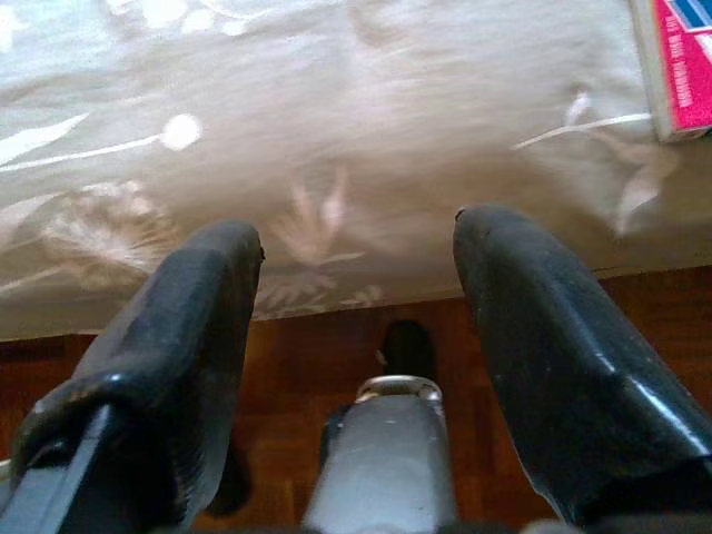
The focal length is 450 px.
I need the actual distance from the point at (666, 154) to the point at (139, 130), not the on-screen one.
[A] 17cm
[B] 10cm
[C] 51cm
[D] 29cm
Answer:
[D] 29cm
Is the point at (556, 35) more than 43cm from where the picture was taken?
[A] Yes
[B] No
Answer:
[B] No
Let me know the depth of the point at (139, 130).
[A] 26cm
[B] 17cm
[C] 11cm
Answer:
[A] 26cm
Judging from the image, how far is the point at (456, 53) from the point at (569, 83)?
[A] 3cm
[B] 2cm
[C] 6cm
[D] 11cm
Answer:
[C] 6cm
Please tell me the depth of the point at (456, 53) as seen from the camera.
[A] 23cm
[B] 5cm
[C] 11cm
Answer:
[A] 23cm
